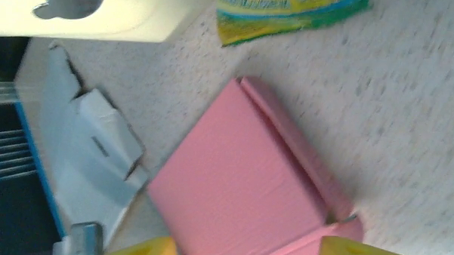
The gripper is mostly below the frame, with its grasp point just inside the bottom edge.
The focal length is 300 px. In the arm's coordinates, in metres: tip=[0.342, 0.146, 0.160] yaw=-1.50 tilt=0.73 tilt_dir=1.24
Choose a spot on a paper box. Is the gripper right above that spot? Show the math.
Paper box: pixel (247, 198)
Where the gripper would land: (382, 157)
Gap right in the image ≈ -0.091 m
Gap up in the image ≈ -0.041 m
Image right, in the arm's axes = (cos(yaw), sin(yaw)) = (cos(-1.50), sin(-1.50)) = (0.071, -0.997)
Image up, in the arm's axes = (-sin(yaw), cos(yaw)) = (0.997, 0.071)
Move = gap right · image right + gap up · image up = -0.091 · (0.071, -0.997) + (-0.041) · (0.997, 0.071) = (-0.047, 0.088) m
Target = tip + move = (0.342, 0.146) + (-0.047, 0.088) = (0.295, 0.234) m
Length of the move = √((-0.047)² + 0.088²) = 0.100 m
Lined up (within 0.02 m)? 0.100 ≥ 0.02, so no
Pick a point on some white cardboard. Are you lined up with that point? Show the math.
White cardboard: pixel (93, 149)
Where the gripper would land: (382, 157)
Gap right in the image ≈ -0.392 m
Gap up in the image ≈ -0.041 m, ignoring height (the point only appears above the landing spot because of the viewpoint)
Image right, in the arm's axes = (cos(yaw), sin(yaw)) = (cos(-1.50), sin(-1.50)) = (0.071, -0.997)
Image up, in the arm's axes = (-sin(yaw), cos(yaw)) = (0.997, 0.071)
Move = gap right · image right + gap up · image up = -0.392 · (0.071, -0.997) + (-0.041) · (0.997, 0.071) = (-0.069, 0.388) m
Target = tip + move = (0.342, 0.146) + (-0.069, 0.388) = (0.273, 0.534) m
Length of the move = √((-0.069)² + 0.388²) = 0.394 m
Lined up (within 0.02 m)? 0.394 ≥ 0.02, so no
